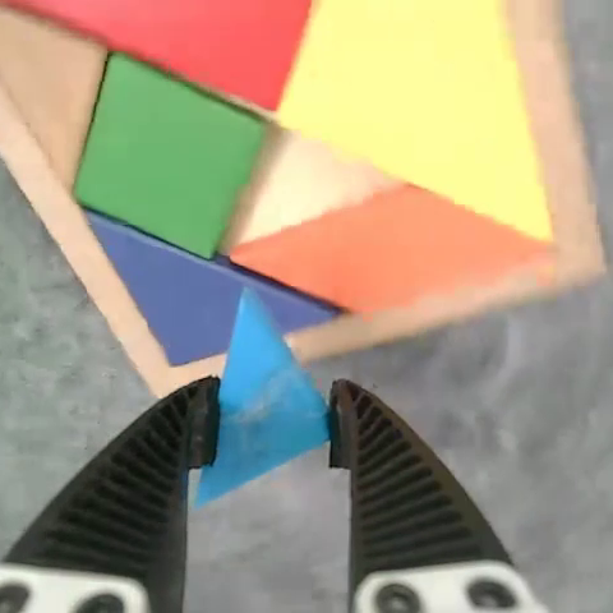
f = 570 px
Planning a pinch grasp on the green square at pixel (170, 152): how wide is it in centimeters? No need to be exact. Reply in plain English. Roughly 4 cm.
